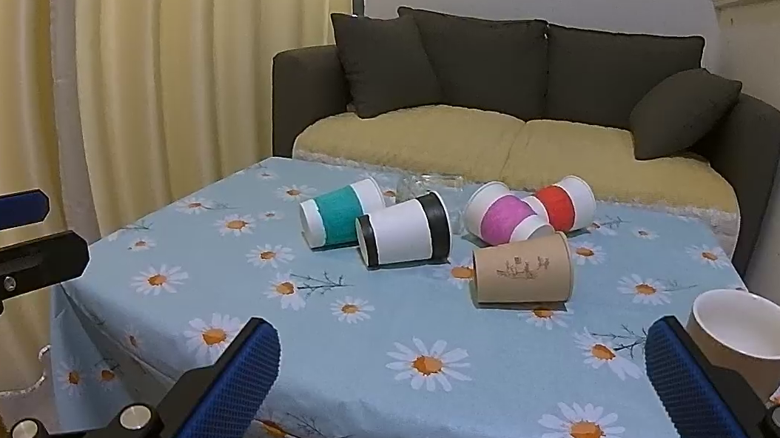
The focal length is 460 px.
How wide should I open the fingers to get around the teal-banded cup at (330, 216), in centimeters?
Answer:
6.3 cm
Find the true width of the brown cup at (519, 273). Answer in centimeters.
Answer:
5.8 cm
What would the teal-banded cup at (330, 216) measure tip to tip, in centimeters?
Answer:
10.3 cm
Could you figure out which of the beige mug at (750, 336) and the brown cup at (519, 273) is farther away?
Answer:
the brown cup
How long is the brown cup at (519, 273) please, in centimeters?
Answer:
9.0 cm
